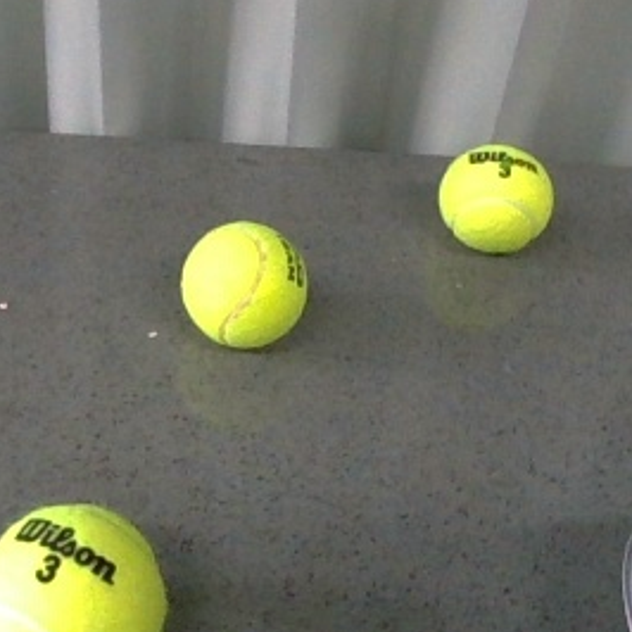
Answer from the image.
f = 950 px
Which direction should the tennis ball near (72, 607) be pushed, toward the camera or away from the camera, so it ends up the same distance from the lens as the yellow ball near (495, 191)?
away from the camera
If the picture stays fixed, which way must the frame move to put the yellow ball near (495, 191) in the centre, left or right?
right
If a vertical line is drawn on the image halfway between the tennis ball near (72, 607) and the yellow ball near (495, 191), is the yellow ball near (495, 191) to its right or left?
right
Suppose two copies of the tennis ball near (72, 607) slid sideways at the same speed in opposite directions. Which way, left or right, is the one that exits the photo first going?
left
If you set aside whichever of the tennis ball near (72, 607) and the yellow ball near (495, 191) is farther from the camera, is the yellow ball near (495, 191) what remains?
no
